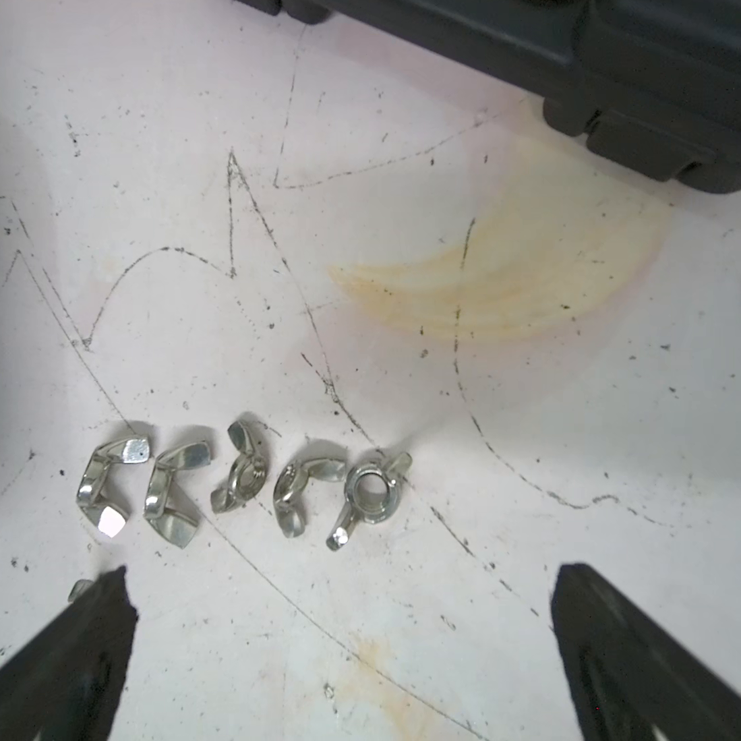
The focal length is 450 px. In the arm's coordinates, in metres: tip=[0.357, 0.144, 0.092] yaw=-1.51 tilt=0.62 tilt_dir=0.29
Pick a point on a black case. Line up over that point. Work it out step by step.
Black case: at (718, 54)
Where the gripper would land: (374, 513)
Error right in the image ≈ 0.086 m
Error up in the image ≈ 0.113 m
Image right, in the arm's axes = (cos(yaw), sin(yaw)) = (cos(-1.51), sin(-1.51)) = (0.061, -0.998)
Image up, in the arm's axes = (-sin(yaw), cos(yaw)) = (0.998, 0.061)
Move = error right × image right + error up × image up = 0.086 × (0.061, -0.998) + 0.113 × (0.998, 0.061) = (0.118, -0.079) m
Goal = tip + move = (0.357, 0.144) + (0.118, -0.079) = (0.475, 0.065) m
Distance to move = √(0.118² + (-0.079)²) = 0.142 m
Lined up already (within 0.02 m)? 0.142 ≥ 0.02, so no
